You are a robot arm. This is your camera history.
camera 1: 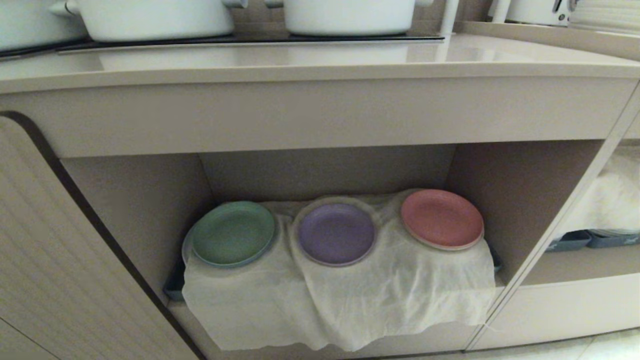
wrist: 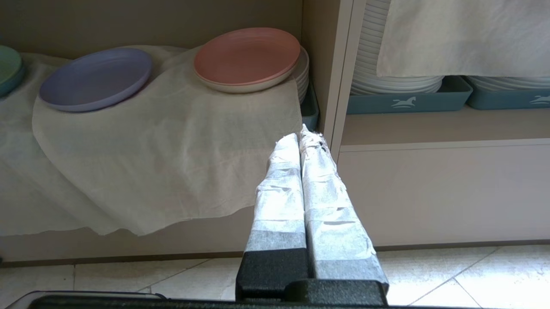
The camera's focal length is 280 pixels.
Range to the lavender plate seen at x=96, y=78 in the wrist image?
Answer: Relative to the camera, the lavender plate seen at x=96, y=78 in the wrist image sits at a depth of 20.5 in.
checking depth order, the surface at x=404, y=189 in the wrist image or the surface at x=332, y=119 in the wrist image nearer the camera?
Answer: Measured from the camera, the closer of the surface at x=404, y=189 in the wrist image and the surface at x=332, y=119 in the wrist image is the surface at x=332, y=119 in the wrist image.
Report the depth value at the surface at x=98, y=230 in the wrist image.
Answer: The surface at x=98, y=230 in the wrist image lies at roughly 22.2 in from the camera.
